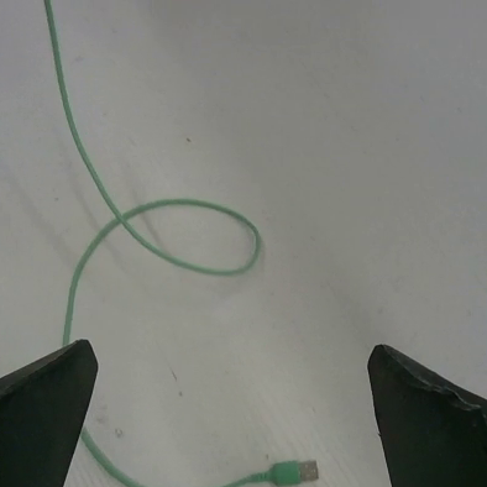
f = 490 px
side-to-side offset of the USB plug near (x=291, y=471) from fingertips

right 3.2cm

What is the projected distance from the fingertips to the USB plug near (x=291, y=471) along the approach direction?

3.4cm

